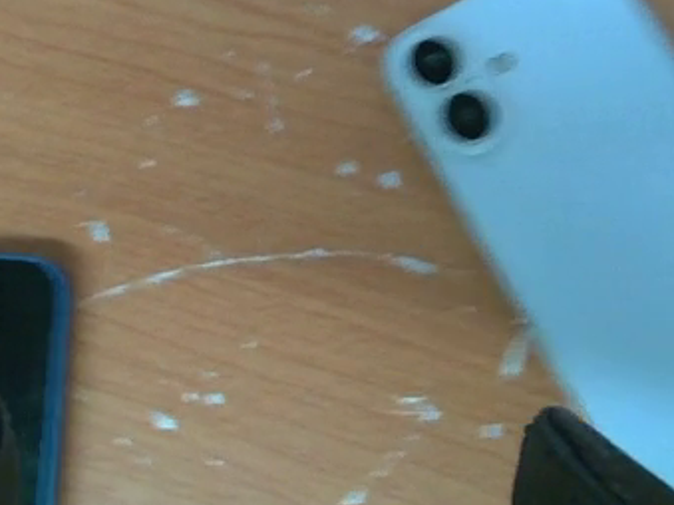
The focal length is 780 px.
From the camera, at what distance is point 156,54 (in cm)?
22.6

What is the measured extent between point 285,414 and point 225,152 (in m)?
0.07

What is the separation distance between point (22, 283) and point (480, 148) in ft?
0.43

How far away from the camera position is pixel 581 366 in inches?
8.20

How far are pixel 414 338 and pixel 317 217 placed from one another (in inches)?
1.66

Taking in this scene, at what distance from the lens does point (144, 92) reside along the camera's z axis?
0.23 meters

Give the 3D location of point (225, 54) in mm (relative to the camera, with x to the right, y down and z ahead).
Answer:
(-33, -59, 225)

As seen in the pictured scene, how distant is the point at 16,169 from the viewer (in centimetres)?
22.4

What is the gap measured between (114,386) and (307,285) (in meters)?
0.06

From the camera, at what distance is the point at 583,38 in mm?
214

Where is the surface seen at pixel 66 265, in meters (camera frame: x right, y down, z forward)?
(-0.078, 0.004, 0.221)

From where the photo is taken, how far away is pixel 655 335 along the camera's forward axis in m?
0.21

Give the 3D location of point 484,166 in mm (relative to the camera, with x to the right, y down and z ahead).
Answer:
(39, -23, 212)

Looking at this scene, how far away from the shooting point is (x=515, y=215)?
0.21 meters

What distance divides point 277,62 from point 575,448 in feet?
0.54

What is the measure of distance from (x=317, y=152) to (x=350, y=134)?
0.01m

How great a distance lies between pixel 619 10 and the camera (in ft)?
0.70

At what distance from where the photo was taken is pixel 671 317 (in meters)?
0.21
